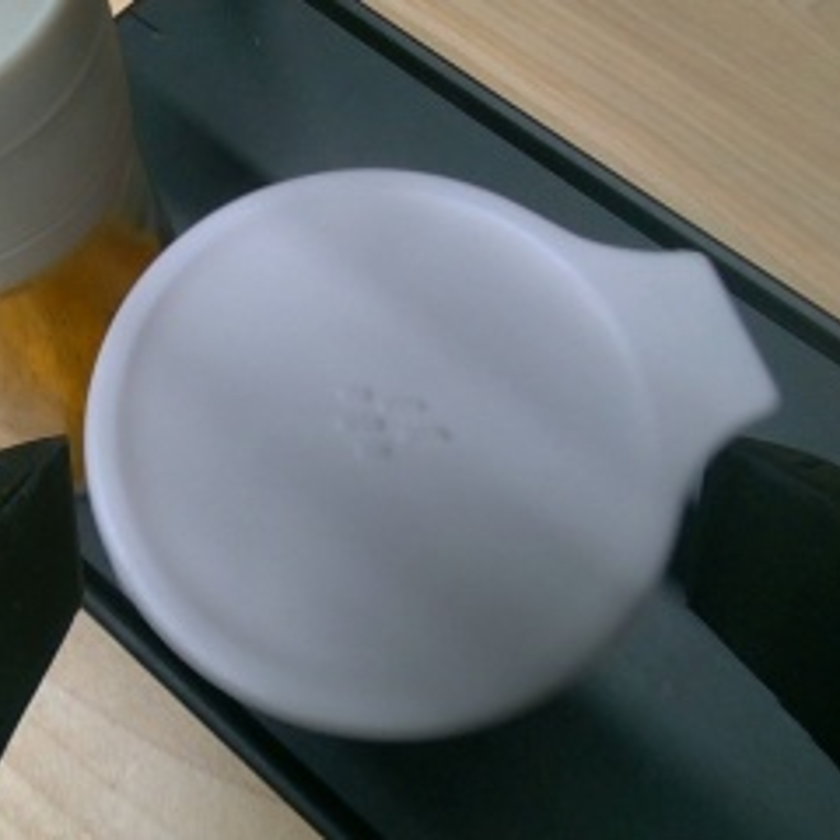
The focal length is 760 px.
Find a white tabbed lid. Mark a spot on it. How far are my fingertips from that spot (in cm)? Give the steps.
Where the fingertips would meet: pixel (370, 464), depth ≈ 11.2 cm
White tabbed lid: pixel (386, 509), depth ≈ 7.4 cm
Ahead = object depth − fingertip depth = 7.4 − 11.2 = -3.8 cm
Right of the fingertips ≈ -0.1 cm
Down from the fingertips ≈ 0.2 cm
Total distance = √(ahead² + right² + down²) = √((-3.8)² + (-0.1)² + 0.2²) = 3.8 cm
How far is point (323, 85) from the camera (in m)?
0.251
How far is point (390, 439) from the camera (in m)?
0.076
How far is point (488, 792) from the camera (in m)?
0.183
